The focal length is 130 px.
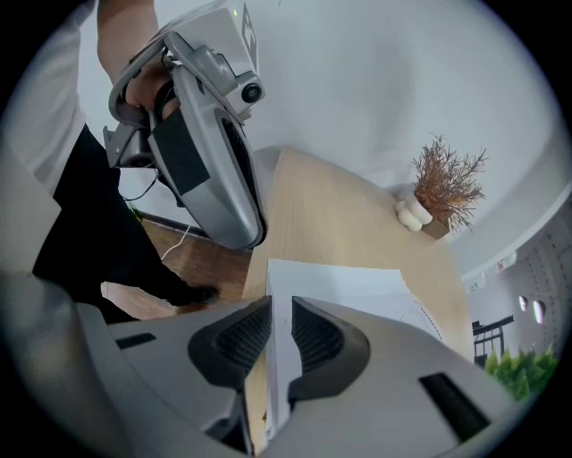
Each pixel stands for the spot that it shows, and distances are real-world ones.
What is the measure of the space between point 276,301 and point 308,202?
17.7 centimetres

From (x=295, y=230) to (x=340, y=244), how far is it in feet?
0.252

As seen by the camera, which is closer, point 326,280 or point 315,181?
point 326,280

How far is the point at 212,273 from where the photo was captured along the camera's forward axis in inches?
28.22

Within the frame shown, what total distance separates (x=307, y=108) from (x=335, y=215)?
1.016 ft

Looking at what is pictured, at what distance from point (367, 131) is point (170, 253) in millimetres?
1120

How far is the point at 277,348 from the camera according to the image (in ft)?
0.329

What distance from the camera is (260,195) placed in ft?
0.298

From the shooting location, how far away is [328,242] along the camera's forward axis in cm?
20.0

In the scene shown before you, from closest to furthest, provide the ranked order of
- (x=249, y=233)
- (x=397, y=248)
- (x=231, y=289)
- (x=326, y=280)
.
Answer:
(x=249, y=233)
(x=326, y=280)
(x=397, y=248)
(x=231, y=289)

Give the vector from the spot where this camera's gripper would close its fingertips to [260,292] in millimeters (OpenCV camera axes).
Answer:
(-18, 11, 27)

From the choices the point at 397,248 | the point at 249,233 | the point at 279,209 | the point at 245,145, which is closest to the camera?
the point at 249,233

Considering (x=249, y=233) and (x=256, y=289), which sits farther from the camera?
(x=256, y=289)

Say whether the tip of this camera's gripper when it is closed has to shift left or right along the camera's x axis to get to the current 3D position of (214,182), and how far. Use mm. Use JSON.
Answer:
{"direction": "left", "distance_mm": 22}

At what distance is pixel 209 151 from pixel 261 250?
128 millimetres

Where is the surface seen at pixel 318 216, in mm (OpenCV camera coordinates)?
(59, -23, 229)

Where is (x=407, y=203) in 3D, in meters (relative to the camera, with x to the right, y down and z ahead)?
(0.354, -0.078, 0.305)

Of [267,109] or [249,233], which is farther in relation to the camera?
[267,109]

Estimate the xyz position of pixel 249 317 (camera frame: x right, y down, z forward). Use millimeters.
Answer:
(-22, 55, 76)

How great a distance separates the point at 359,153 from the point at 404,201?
0.206 m

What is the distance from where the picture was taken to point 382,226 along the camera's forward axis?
280 millimetres

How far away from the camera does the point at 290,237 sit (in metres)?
0.185

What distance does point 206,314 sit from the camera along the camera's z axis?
7.1 cm

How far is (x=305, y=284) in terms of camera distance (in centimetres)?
14.9

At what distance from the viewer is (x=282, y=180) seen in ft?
0.860

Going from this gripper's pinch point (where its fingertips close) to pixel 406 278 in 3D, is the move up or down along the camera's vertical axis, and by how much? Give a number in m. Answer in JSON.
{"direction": "down", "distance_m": 0.044}

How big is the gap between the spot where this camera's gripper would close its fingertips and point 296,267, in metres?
0.058
